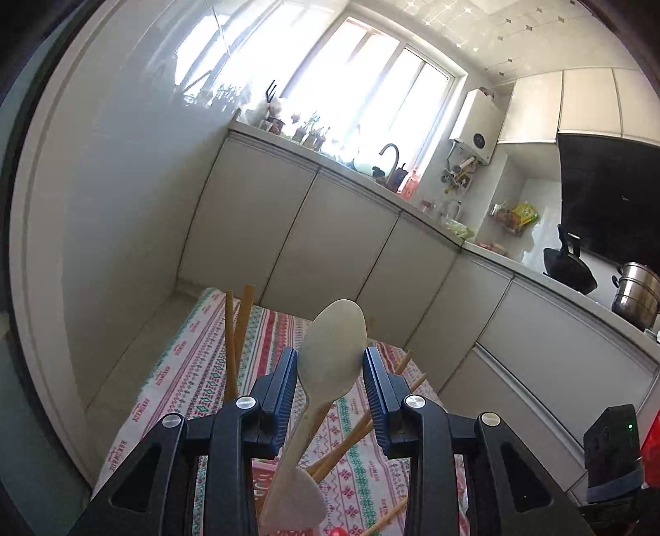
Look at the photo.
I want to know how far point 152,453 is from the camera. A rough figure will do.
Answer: 0.05 m
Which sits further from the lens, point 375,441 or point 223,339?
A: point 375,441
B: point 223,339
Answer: B
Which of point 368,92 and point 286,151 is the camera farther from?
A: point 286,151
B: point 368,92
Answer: B
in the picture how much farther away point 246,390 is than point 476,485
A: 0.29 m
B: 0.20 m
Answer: A
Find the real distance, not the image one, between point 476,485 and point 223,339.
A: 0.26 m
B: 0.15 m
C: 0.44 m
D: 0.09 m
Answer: C
